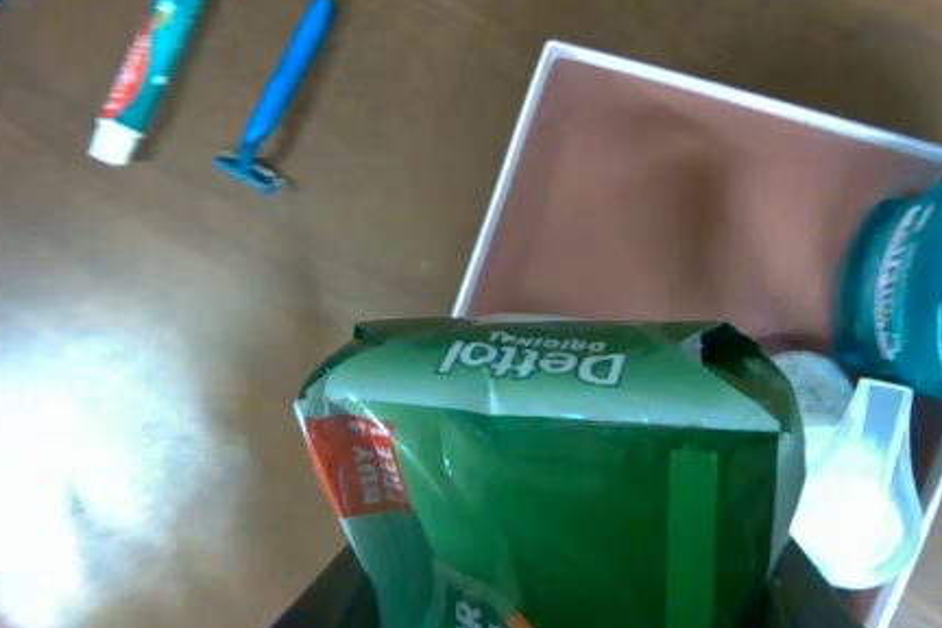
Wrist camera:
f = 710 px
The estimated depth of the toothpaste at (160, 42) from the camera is 40 centimetres.
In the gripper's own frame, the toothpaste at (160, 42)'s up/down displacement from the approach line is 4 centimetres up.
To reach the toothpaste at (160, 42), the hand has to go left.
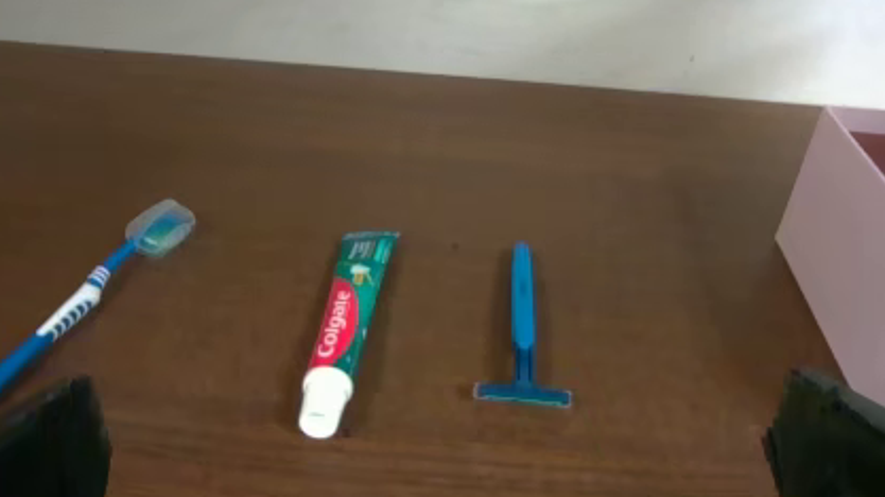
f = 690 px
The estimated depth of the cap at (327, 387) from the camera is 29 centimetres.
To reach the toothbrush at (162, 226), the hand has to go left.
